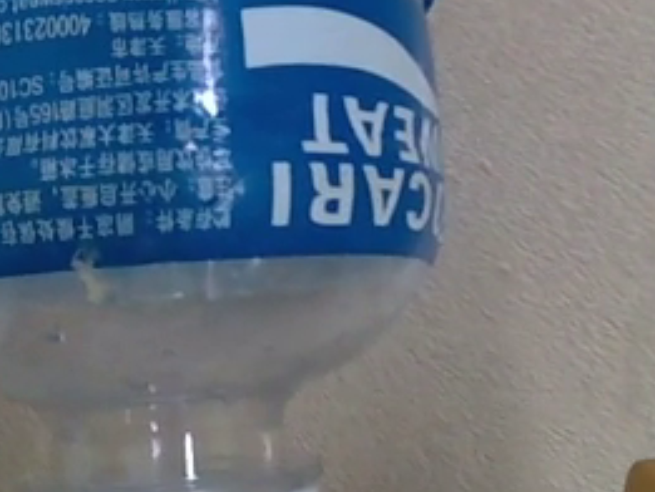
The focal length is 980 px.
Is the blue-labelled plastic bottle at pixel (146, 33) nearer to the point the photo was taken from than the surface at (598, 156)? yes
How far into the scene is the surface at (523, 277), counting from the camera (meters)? I'd say 0.137 meters.
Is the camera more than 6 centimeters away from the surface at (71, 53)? yes
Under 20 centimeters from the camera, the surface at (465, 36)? yes
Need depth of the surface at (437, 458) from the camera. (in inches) Roughly 5.4 inches from the viewpoint.
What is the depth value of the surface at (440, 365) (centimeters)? Approximately 13.7 centimeters.
